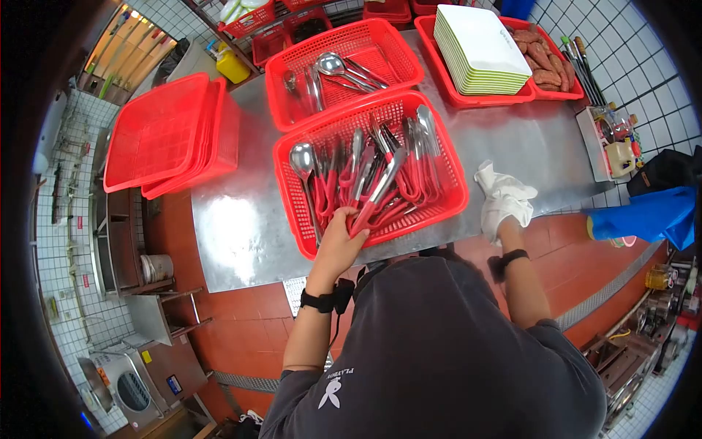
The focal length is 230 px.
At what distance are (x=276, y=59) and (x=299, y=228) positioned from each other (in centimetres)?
57.6

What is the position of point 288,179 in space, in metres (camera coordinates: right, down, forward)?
(-0.211, -0.121, 0.545)

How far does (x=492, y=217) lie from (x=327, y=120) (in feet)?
1.679

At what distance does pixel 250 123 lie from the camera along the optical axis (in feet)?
2.333

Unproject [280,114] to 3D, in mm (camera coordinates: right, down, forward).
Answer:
(-258, -319, 545)

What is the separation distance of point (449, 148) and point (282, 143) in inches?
16.82

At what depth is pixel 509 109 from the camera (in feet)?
1.823

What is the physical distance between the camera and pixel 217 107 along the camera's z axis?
504mm

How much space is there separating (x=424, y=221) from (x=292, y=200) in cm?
32.4

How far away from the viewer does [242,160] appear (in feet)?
2.232

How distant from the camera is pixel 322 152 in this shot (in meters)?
0.560

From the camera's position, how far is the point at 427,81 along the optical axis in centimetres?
61.8

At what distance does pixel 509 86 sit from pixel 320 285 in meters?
0.702

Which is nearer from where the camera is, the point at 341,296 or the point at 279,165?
the point at 341,296

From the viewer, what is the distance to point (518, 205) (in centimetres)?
54.7

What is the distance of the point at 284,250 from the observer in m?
0.662

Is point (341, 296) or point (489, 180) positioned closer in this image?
point (341, 296)

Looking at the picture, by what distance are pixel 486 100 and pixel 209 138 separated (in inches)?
31.86

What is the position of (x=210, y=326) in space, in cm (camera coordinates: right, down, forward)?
(-159.6, 99.2, 165.7)

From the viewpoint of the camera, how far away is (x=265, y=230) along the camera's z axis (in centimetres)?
67.8
